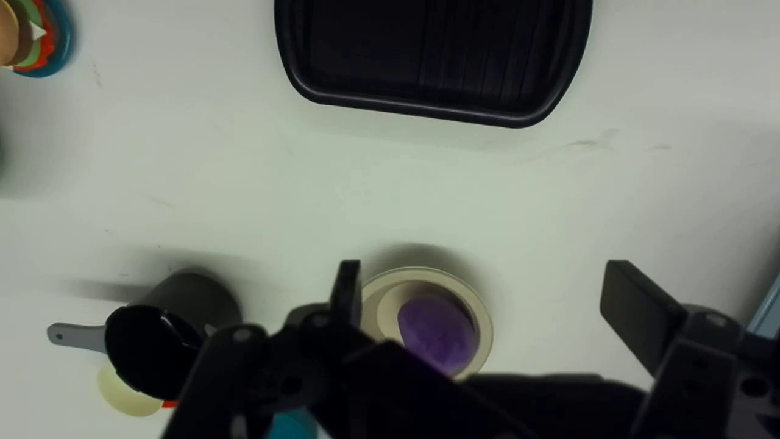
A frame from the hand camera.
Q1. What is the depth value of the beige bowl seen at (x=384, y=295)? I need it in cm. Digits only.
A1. 48.4

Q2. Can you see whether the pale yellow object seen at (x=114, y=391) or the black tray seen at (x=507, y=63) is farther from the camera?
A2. pale yellow object

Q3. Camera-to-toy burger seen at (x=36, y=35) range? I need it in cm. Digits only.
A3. 39.1

